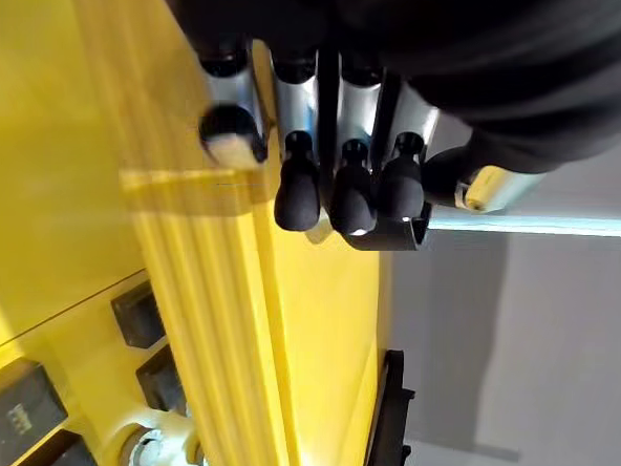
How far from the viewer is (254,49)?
0.102m

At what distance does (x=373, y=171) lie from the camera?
0.116 m

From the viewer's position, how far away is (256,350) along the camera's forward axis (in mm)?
159

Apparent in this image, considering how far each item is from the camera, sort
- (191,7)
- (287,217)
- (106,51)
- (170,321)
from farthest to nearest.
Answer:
1. (170,321)
2. (106,51)
3. (287,217)
4. (191,7)

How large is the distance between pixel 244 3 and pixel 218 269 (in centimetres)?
10.5

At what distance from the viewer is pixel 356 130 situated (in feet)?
0.340

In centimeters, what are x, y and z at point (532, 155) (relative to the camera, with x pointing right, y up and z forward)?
(4.9, 1.7, 7.1)

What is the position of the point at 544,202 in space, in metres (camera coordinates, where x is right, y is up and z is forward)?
(0.534, 0.070, 0.726)

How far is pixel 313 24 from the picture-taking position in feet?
0.210

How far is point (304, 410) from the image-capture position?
0.636 ft

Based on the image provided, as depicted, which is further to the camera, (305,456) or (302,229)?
(305,456)

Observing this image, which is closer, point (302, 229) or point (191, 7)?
point (191, 7)

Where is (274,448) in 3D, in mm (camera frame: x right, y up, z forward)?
(-21, -126, 184)

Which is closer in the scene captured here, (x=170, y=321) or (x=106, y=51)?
(x=106, y=51)

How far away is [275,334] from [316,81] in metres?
0.114

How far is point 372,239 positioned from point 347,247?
0.106m

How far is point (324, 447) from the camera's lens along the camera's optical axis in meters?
0.238

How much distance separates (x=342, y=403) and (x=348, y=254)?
0.438 feet

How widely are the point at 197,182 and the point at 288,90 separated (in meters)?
0.058

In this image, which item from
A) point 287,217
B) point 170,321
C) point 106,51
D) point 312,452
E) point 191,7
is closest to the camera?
point 191,7

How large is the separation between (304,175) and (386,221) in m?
0.062

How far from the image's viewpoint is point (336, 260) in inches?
9.38

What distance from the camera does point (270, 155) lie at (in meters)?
0.132
